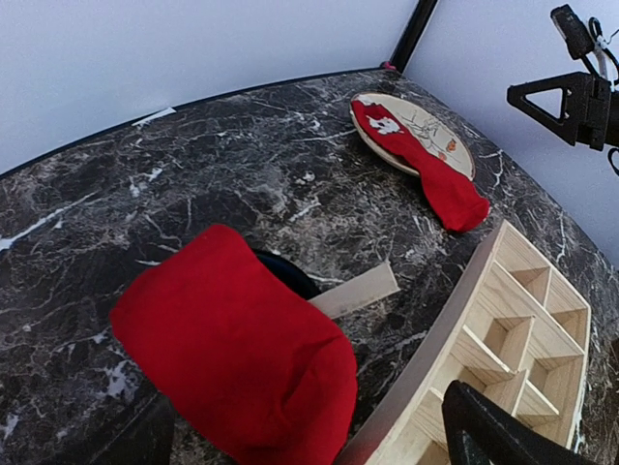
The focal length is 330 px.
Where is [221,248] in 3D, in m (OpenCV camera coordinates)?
(-0.040, 0.007, 0.162)

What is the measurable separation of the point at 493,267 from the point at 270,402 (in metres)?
0.247

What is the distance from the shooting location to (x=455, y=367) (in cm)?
25.2

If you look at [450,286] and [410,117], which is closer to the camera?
[450,286]

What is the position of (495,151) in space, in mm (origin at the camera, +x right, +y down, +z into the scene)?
(376, -159, 556)

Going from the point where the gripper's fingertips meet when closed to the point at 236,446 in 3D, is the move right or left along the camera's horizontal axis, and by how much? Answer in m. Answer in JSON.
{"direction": "left", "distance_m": 0.027}

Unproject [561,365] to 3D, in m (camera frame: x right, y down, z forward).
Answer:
(0.272, 0.137, 0.254)

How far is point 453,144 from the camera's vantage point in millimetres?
465

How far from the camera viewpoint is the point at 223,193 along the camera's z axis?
304 millimetres

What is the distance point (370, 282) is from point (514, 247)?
0.266m

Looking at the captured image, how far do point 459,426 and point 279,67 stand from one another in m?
0.522

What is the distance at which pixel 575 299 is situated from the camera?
28.6 centimetres

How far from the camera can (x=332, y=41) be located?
0.519 metres

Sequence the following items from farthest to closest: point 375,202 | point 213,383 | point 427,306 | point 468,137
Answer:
1. point 468,137
2. point 375,202
3. point 427,306
4. point 213,383

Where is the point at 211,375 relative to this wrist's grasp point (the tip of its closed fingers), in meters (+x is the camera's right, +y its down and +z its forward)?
(-0.039, 0.006, 0.033)

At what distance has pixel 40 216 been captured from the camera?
0.231 meters

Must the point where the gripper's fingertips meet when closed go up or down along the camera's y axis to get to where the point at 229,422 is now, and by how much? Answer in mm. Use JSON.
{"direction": "down", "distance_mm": 21}

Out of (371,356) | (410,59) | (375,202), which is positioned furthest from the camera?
(410,59)

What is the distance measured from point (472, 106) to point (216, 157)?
0.605 metres

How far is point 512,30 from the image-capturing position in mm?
499

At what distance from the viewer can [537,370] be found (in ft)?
0.884

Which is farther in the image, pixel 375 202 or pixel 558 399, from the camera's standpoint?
pixel 375 202

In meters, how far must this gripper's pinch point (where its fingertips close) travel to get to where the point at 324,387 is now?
0.041

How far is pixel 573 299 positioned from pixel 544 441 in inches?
13.88

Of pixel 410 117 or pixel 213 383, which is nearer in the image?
pixel 213 383

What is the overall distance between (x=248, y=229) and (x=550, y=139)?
652 millimetres

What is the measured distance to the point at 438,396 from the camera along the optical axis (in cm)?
17.9
